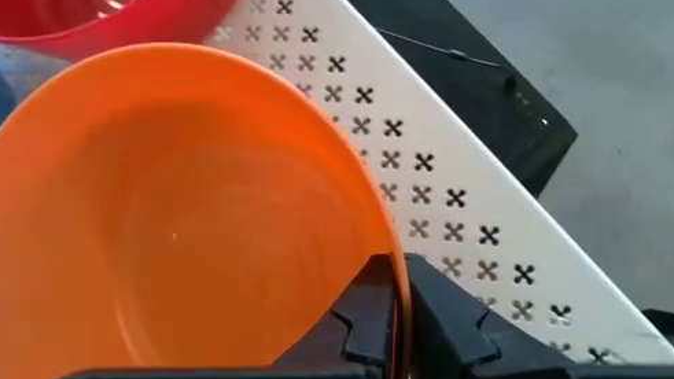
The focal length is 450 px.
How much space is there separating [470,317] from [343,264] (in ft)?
0.18

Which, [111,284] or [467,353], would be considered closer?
[467,353]

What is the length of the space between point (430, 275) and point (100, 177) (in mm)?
98

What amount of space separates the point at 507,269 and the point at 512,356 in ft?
0.27

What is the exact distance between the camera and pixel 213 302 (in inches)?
5.21

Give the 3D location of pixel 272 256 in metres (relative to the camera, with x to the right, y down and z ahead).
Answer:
(-0.018, 0.019, 0.129)

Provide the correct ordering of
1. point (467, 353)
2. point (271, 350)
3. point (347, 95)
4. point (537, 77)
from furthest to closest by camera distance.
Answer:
point (537, 77), point (347, 95), point (271, 350), point (467, 353)

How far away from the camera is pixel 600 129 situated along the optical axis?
2.616 feet

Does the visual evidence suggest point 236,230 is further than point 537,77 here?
No

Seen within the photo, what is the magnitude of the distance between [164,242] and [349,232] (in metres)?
0.06

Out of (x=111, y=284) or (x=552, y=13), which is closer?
(x=111, y=284)

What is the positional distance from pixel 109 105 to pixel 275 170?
46mm

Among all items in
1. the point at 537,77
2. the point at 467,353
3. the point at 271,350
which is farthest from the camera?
the point at 537,77

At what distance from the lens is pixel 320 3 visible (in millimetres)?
165

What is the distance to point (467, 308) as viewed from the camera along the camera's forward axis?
0.07 meters

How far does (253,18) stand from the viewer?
17.1 cm

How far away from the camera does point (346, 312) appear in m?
0.07

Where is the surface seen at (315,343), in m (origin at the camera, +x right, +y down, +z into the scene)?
(-0.003, 0.022, 0.064)

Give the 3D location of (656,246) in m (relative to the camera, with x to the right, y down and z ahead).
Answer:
(0.561, 0.100, 0.750)

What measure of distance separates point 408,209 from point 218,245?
6.1cm

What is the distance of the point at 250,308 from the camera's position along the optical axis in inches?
5.12

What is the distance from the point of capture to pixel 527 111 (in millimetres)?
724

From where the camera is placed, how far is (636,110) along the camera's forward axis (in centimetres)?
79.3
